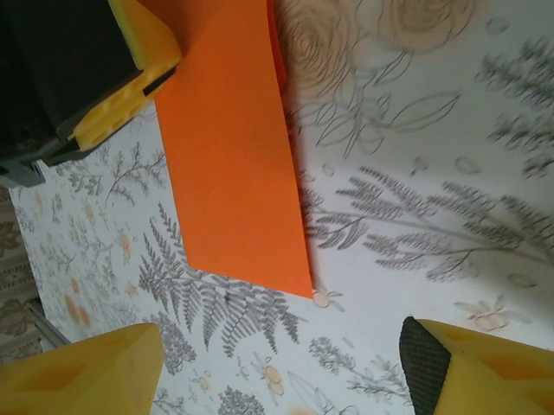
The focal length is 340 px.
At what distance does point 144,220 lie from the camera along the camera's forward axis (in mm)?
234

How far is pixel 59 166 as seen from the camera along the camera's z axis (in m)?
0.31

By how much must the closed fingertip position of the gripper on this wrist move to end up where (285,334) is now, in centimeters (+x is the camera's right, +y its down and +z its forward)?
(0.2, 2.9, 7.7)

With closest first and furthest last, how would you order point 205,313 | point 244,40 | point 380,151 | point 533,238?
1. point 533,238
2. point 380,151
3. point 244,40
4. point 205,313

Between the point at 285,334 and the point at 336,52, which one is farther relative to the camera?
the point at 285,334

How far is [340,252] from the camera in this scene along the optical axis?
0.14 metres

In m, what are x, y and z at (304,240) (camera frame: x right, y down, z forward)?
(0.011, 0.014, 0.145)

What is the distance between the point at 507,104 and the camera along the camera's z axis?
89 millimetres

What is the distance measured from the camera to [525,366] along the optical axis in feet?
0.22

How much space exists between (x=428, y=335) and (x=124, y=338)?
71mm

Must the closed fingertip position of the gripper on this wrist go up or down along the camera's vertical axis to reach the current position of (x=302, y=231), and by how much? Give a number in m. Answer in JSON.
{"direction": "up", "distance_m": 0.025}

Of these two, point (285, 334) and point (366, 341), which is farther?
point (285, 334)

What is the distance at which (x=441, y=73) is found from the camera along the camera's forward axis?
0.10 m

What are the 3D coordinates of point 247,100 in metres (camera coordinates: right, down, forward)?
(-0.014, -0.045, 0.143)

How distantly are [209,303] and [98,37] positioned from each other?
15.1cm

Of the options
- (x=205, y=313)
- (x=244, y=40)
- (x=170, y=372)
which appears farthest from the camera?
(x=170, y=372)

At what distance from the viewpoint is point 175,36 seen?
0.16 metres

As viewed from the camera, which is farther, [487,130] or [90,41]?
[90,41]

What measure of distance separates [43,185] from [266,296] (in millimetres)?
316

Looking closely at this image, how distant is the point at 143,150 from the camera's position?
21.1cm

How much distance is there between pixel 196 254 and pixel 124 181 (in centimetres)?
8.4

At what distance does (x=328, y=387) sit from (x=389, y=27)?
15.3cm

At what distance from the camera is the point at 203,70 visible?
0.15 m

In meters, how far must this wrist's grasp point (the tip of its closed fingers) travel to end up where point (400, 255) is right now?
0.05

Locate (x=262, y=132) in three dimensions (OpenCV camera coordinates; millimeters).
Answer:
(-7, -31, 142)

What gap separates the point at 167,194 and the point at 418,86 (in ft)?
0.51

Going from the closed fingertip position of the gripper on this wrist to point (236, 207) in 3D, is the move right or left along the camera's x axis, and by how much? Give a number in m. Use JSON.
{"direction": "left", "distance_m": 0.022}
